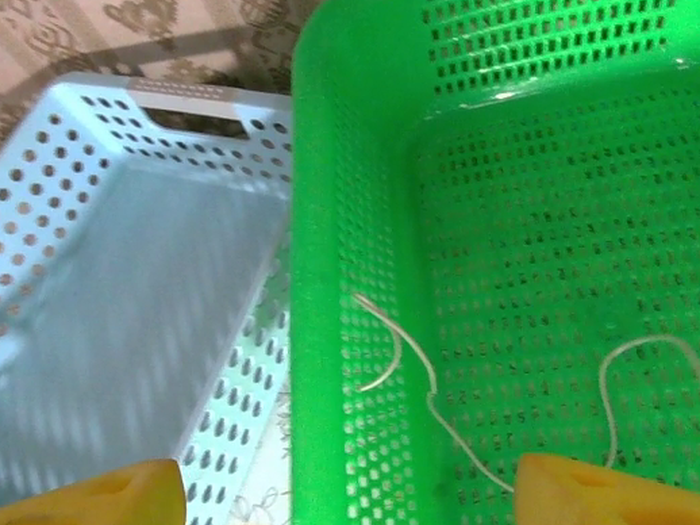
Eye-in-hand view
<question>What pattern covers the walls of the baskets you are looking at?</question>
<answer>Rows of small holes</answer>
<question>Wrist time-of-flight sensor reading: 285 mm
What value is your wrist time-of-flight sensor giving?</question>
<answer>My wrist time-of-flight sensor reads 285 mm.</answer>
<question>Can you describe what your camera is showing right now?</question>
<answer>A green plastic basket with a thin pale cord in it sits beside an empty light blue basket, with orange-yellow gripper fingers at the bottom edge.</answer>
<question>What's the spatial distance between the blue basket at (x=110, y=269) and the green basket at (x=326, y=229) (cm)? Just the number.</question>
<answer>21.0</answer>
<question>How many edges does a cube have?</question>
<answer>A cube has 12 edges.</answer>
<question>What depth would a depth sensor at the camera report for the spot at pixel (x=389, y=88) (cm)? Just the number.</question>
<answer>31.1</answer>
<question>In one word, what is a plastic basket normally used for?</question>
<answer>Storage</answer>
